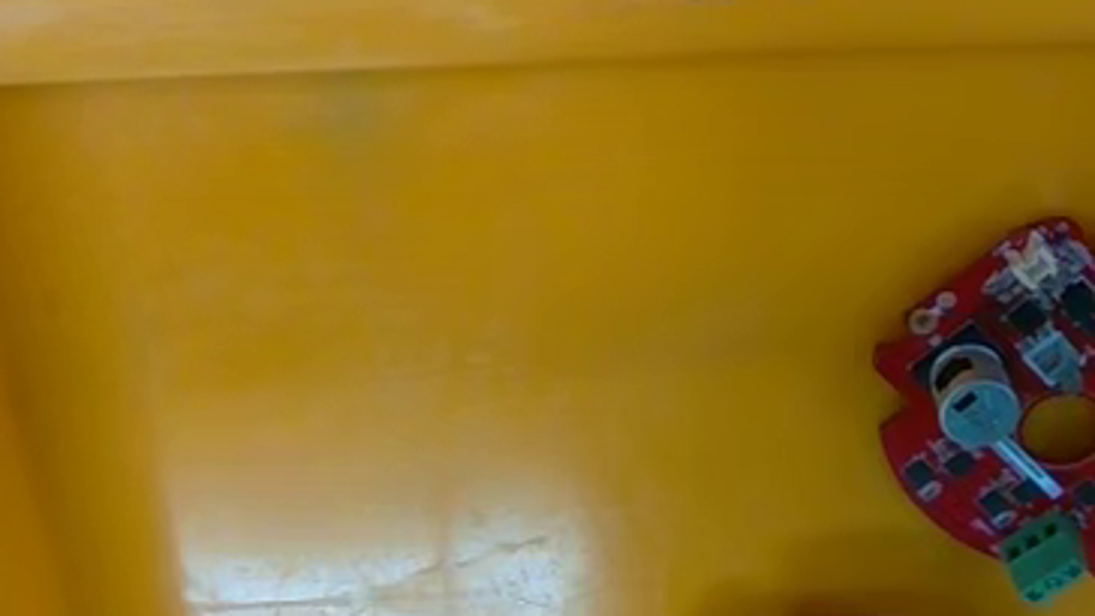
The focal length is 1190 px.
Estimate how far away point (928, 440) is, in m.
0.257
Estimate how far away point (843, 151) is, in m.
0.240
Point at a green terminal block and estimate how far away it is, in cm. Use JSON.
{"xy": [1039, 560], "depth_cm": 26.3}
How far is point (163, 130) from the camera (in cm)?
23.0
